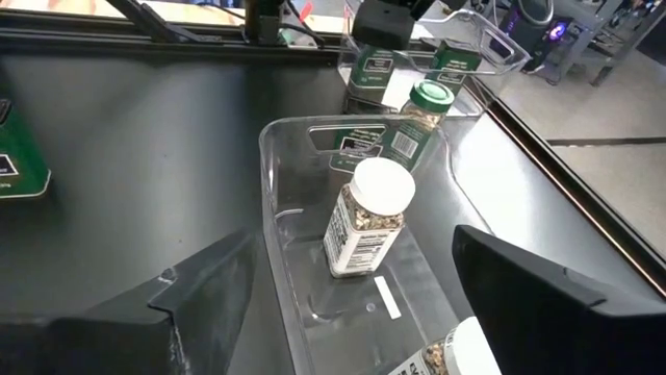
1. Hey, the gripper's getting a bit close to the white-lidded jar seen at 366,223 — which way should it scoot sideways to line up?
Right
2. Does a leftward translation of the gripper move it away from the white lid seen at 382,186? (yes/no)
Yes
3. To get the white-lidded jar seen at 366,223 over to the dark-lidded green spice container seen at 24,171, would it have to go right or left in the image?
Left
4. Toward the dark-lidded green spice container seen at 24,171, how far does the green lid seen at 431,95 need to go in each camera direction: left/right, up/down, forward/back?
Left 35.5 cm, then down 8.1 cm, then back 7.4 cm
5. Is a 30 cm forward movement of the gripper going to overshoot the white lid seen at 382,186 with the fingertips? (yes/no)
Yes
